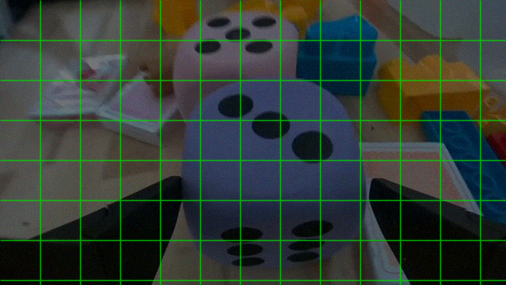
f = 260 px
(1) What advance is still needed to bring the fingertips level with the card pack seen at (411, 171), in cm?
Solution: roughly 5.1 cm
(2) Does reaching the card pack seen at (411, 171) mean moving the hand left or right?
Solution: right
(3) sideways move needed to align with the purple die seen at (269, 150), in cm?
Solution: 0.5 cm left
